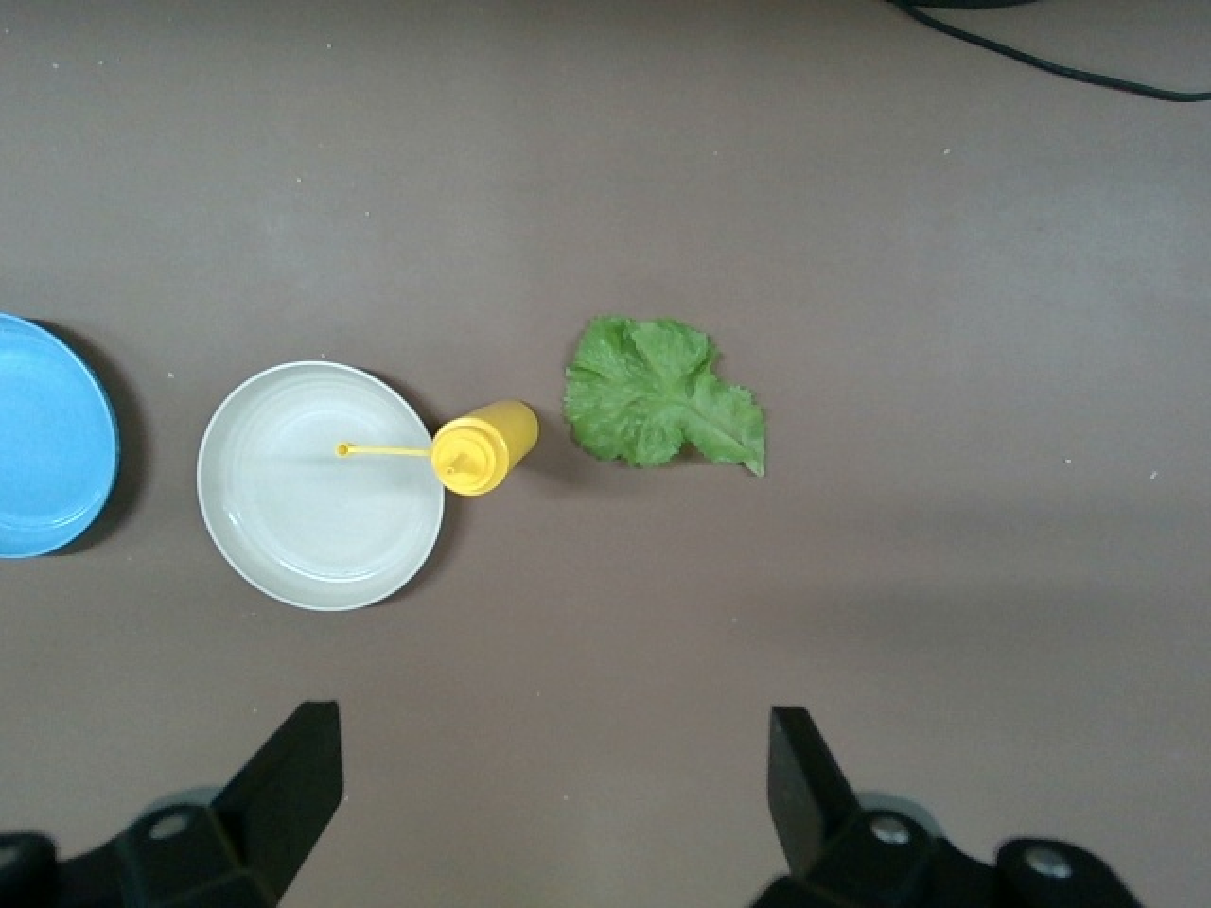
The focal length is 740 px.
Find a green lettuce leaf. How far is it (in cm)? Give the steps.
Location: (646, 392)
Opposite edges: (567, 386), (754, 401)
Size in the image = √((754 - 567)² + (401 - 386)²) = 188 px
Actual size ≈ 14.2 cm
Depth = focal length · actual size / size in the image = 740 · 14.2 / 188 = 55.9 cm
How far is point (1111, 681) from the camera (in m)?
0.580
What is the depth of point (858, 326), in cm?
54.9
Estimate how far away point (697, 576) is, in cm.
58.6
